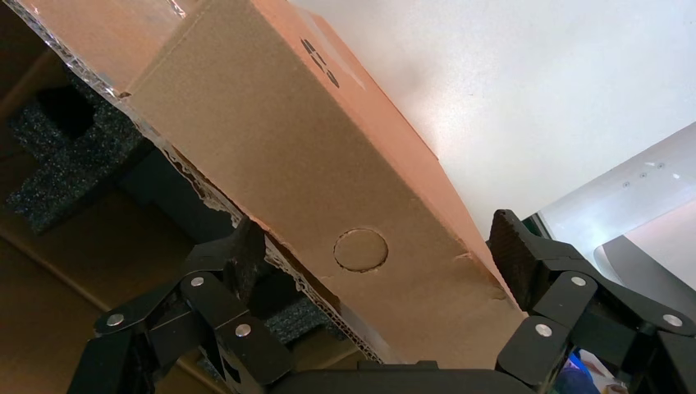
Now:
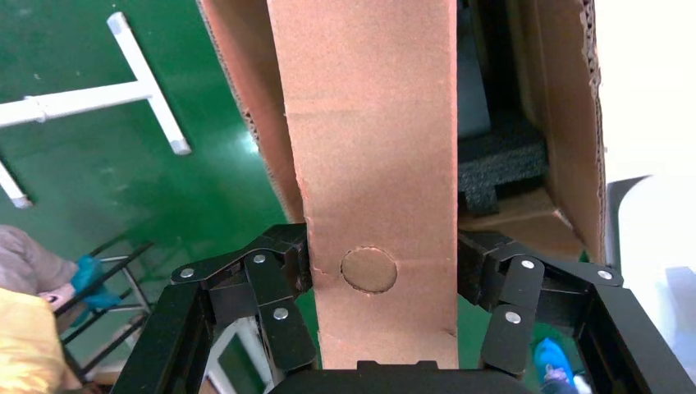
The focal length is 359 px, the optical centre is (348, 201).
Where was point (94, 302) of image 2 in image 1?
out of view
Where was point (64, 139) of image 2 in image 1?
out of view
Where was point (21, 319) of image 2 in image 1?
out of view
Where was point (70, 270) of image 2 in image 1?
out of view
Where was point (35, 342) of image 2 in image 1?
out of view
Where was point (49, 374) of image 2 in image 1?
out of view
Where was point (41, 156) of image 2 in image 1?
out of view
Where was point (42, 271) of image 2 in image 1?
out of view
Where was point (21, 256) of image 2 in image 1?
out of view
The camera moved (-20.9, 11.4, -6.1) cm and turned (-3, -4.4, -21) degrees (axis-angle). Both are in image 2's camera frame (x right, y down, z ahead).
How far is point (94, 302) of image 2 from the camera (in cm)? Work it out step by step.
In image 1: out of view, so can't triangulate
Estimated depth ~ 144.6 cm
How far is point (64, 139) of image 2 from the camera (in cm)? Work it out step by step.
In image 1: out of view, so can't triangulate
Estimated depth ~ 165.3 cm
